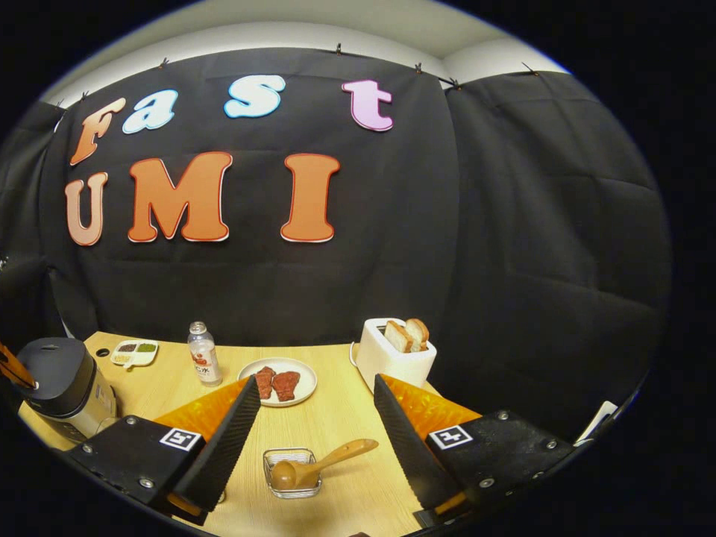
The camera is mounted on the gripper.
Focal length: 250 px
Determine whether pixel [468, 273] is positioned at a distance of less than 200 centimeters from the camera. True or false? True
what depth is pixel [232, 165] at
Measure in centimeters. 57.5 centimeters
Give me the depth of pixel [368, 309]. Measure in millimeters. 831 millimeters
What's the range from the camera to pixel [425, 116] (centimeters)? 75.9 centimeters
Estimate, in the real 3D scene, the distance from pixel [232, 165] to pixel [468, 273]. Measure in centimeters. 88.9 centimeters
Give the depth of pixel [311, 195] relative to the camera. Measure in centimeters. 67.8 centimeters
